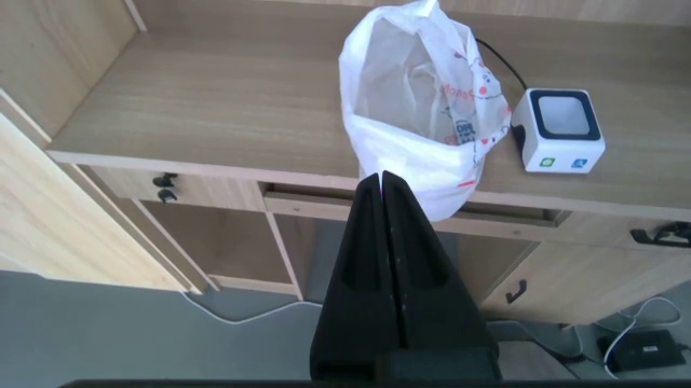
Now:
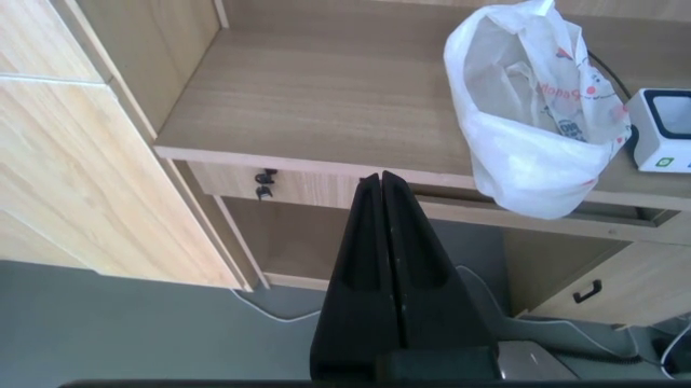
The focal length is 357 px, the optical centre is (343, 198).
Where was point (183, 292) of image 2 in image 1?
[132, 295]
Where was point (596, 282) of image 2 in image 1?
[522, 283]
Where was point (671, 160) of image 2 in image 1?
[552, 160]
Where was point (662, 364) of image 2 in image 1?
[605, 363]
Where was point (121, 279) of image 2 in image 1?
[71, 283]
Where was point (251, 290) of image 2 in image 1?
[199, 292]
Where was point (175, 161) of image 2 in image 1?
[79, 165]
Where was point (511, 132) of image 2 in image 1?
[379, 133]
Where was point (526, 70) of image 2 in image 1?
[433, 70]
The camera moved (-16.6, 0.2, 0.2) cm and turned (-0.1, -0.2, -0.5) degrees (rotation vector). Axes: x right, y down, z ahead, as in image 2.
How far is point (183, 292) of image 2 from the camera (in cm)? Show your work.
Same point in image 1: (132, 295)
Lens distortion: small
Corrected for the turn = (132, 295) rotated by (0.1, 0.2, 0.5) degrees = (133, 292)
Shift in x = 133 - 183 = -50 px
Pixels from centre = 133 - 343 = -210 px
Depth = (focal length * move right - pixels from centre * move ahead) / shift = (357 * (-16.6) - (-210) * 0.2) / (-50) = (-5926.2 - (-42)) / (-50) = -5884.2 / (-50) = 117.7 cm
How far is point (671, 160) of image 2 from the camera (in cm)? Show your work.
Same point in image 1: (552, 160)
Lens distortion: small
Corrected for the turn = (552, 160) rotated by (0.1, 0.2, 0.5) degrees = (554, 161)
Shift in x = 554 - 671 = -117 px
Pixels from centre = 554 - 343 = 211 px
Depth = (focal length * move right - pixels from centre * move ahead) / shift = (357 * (-16.6) - 211 * 0.2) / (-117) = (-5926.2 - 42.2) / (-117) = -5968.4 / (-117) = 51.0 cm
